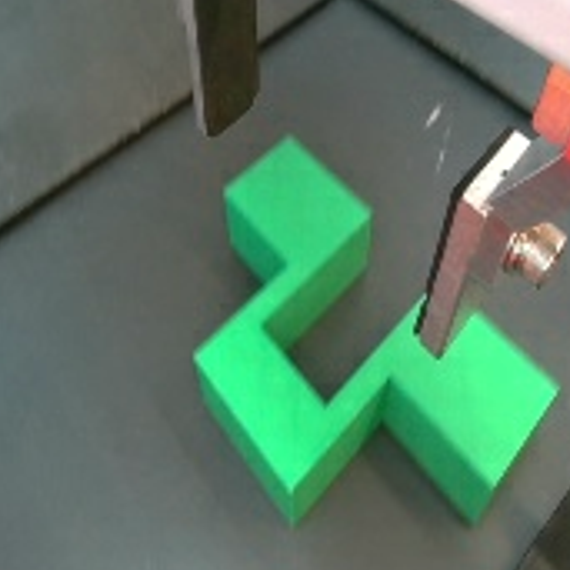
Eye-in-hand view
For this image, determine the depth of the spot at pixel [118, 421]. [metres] ~0.238m.
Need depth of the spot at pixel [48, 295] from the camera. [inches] ~10.8in.
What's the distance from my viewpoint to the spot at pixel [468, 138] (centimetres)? ~32.1cm.
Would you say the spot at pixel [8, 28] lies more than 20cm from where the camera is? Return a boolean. True
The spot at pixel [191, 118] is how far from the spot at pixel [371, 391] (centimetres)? ~19.7cm.
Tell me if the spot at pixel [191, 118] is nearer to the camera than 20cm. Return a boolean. False
